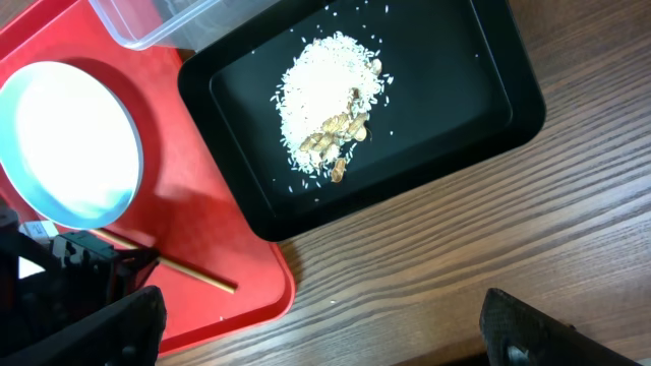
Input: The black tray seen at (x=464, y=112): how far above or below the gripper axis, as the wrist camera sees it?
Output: 7 mm up
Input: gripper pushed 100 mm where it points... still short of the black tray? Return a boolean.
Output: True
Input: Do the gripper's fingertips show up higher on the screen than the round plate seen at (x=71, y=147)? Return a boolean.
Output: False
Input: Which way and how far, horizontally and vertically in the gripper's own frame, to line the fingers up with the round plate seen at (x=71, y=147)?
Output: 290 mm left, then 48 mm down
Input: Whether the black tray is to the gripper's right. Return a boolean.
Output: True
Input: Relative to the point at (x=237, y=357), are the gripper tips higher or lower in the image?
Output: Higher
